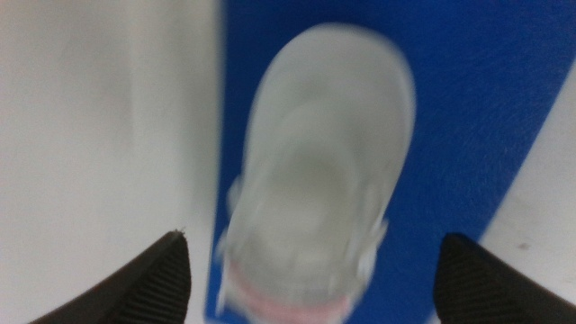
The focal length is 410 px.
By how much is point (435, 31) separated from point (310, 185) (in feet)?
0.222

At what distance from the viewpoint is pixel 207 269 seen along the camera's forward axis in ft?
0.628

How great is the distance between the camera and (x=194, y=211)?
178mm

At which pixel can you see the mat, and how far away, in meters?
[468, 107], 0.132 meters

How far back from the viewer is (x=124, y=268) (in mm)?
96

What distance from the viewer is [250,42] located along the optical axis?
0.454ft

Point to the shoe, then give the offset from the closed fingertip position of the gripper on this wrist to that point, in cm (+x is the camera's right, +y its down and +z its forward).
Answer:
(314, 171), offset (0.5, -2.9, 3.3)

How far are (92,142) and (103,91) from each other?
25 mm

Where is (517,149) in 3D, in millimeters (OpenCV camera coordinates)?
(77, -5, 134)

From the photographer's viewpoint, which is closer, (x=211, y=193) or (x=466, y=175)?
(x=466, y=175)

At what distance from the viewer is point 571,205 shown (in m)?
0.138

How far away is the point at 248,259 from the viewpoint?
0.178 metres

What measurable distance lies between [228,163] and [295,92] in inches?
1.65

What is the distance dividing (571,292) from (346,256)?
0.084 metres

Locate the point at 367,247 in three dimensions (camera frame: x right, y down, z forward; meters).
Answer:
(0.034, 0.033, 0.162)

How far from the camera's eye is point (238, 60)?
14.2 centimetres

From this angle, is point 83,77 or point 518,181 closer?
point 518,181

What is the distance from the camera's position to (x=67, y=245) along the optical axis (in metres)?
0.204
